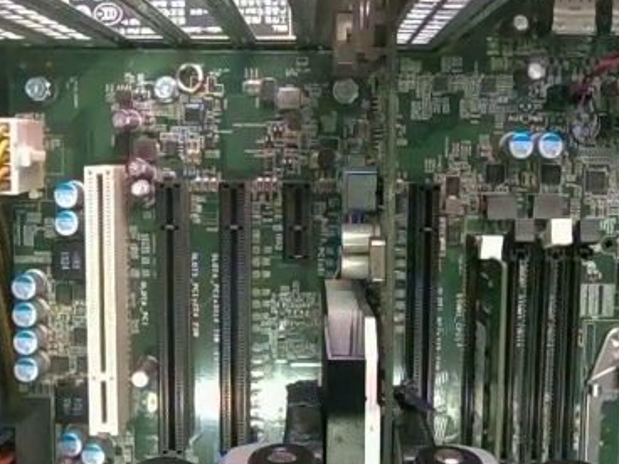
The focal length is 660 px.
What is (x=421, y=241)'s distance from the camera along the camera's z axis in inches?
8.50

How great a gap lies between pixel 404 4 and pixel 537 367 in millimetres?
137

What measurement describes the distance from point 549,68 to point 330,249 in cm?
9.3

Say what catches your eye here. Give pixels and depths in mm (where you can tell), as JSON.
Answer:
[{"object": "thin dark gpu card", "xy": [352, 461]}, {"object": "green motherboard", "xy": [243, 291], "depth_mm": 222}]

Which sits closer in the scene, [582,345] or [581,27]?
[581,27]

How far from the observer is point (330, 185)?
0.218m

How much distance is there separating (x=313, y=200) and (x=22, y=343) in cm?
10.5

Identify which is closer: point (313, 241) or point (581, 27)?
point (581, 27)

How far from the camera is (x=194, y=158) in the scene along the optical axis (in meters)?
0.217

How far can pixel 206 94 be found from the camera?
0.215 metres

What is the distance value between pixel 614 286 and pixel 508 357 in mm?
43

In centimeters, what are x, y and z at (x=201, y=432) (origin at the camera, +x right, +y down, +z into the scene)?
(-3.6, 6.8, 22.7)

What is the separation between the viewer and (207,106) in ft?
0.707

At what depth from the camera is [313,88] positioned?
214 mm

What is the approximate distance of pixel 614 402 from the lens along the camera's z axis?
0.224m

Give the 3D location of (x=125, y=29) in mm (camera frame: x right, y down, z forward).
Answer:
(-52, -58, 186)

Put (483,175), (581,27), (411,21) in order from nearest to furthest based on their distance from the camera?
(411,21)
(581,27)
(483,175)

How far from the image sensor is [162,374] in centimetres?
22.3
